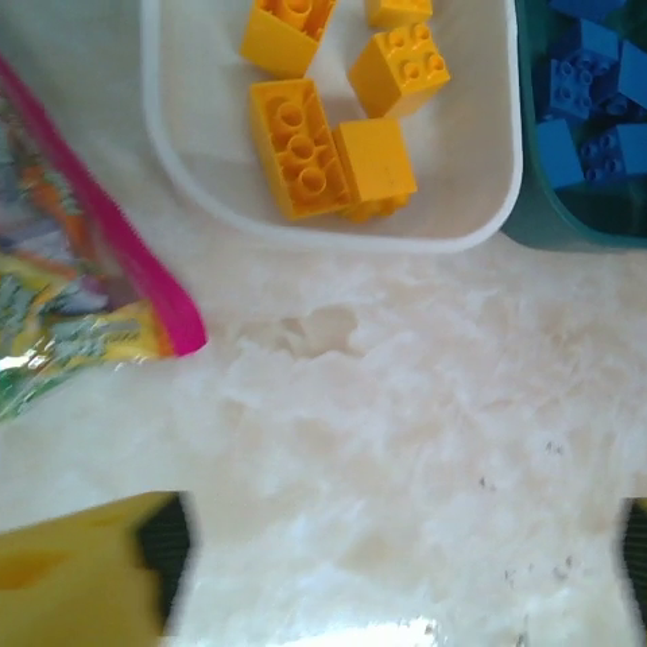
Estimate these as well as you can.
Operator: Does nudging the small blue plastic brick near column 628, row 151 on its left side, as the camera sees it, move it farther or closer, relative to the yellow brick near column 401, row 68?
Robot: farther
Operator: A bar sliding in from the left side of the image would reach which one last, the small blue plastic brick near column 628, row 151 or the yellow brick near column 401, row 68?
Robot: the small blue plastic brick
